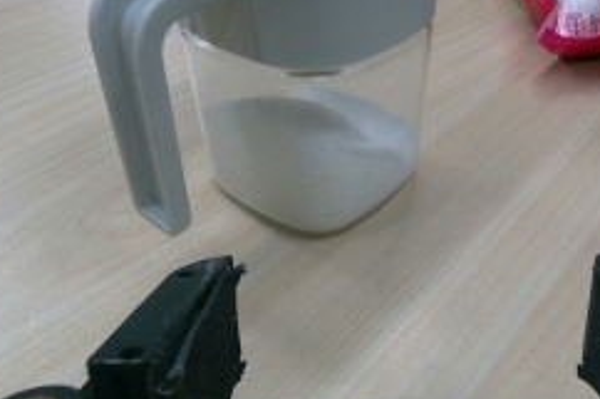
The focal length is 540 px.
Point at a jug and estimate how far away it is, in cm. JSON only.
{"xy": [306, 23], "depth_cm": 14.1}
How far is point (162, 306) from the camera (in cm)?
7.9
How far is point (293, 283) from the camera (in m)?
0.186
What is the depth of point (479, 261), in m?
0.196
